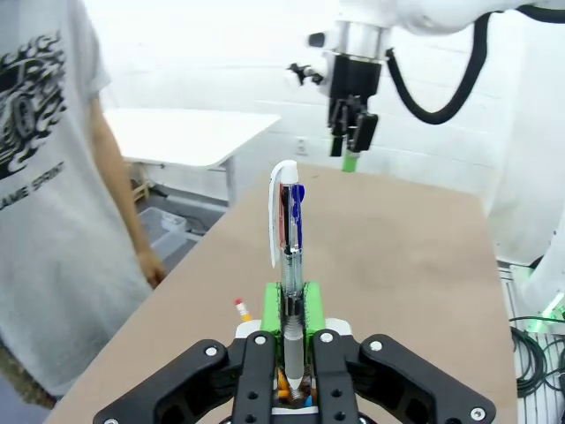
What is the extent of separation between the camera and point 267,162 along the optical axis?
6.517ft

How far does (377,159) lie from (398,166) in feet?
0.424

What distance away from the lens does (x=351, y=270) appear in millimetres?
541

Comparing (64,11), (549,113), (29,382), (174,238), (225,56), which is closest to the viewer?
(64,11)

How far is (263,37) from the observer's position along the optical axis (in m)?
1.553

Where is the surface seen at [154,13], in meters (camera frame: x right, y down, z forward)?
(-0.817, -1.302, 1.651)

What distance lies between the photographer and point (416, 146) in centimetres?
162.4

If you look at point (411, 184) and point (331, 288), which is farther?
point (411, 184)

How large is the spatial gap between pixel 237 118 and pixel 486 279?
3.653ft

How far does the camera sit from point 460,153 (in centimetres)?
153.3

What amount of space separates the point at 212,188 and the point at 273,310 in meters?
2.183

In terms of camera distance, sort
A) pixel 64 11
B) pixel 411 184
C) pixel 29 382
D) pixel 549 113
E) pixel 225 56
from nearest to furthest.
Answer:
pixel 64 11 < pixel 29 382 < pixel 411 184 < pixel 549 113 < pixel 225 56

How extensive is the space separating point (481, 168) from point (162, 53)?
205.9cm

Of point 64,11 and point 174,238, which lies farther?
point 174,238

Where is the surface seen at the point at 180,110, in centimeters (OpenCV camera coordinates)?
(-49.9, -51.9, 146.0)

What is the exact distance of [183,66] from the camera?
1.807 metres

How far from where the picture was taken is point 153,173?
241.6 centimetres

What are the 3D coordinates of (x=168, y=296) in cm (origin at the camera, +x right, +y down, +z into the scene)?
(-18.6, 13.0, 49.0)

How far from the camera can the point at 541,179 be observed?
1317mm

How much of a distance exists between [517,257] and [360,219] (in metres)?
1.614

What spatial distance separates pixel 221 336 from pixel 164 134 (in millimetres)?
957

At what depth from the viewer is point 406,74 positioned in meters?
1.446

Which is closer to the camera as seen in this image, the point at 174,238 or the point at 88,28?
the point at 88,28
